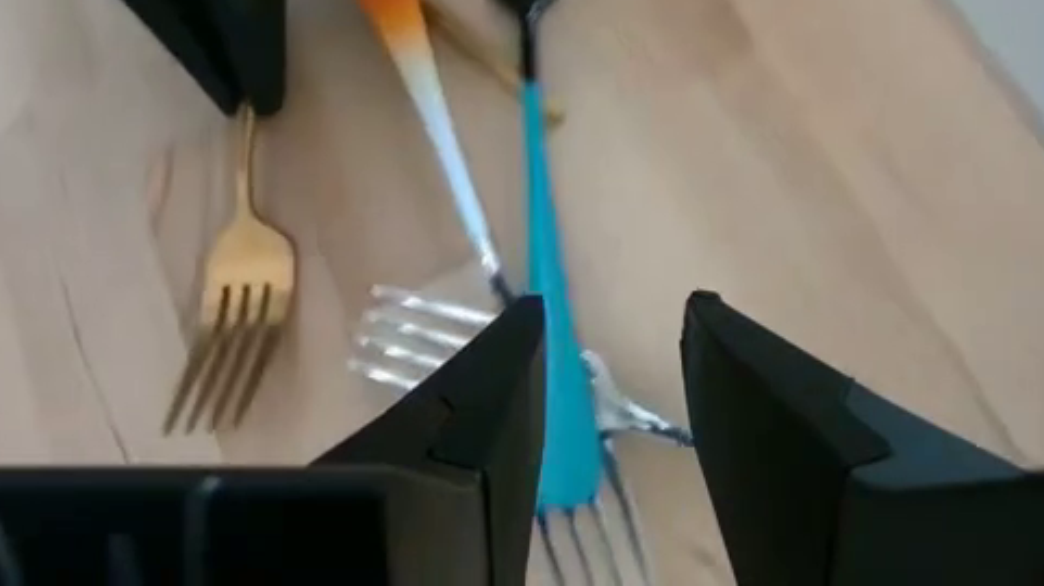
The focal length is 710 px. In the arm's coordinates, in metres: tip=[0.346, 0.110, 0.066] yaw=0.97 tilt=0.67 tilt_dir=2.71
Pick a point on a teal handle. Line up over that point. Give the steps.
Teal handle: at (571, 459)
Spot straight below the gripper: (634, 359)
Error right in the picture ≈ -0.016 m
Error up in the picture ≈ -0.024 m
Picture right, in the arm's axes = (cos(yaw), sin(yaw)) = (cos(0.97), sin(0.97)) = (0.565, 0.825)
Picture up, in the arm's axes = (-sin(yaw), cos(yaw)) = (-0.825, 0.565)
Move = error right × picture right + error up × picture up = -0.016 × (0.565, 0.825) + (-0.024) × (-0.825, 0.565) = (0.011, -0.027) m
New position = tip + move = (0.346, 0.110) + (0.011, -0.027) = (0.357, 0.083) m
Length of the move = √(0.011² + (-0.027)²) = 0.029 m
Already lined up (within 0.02 m)? 0.029 ≥ 0.02, so no
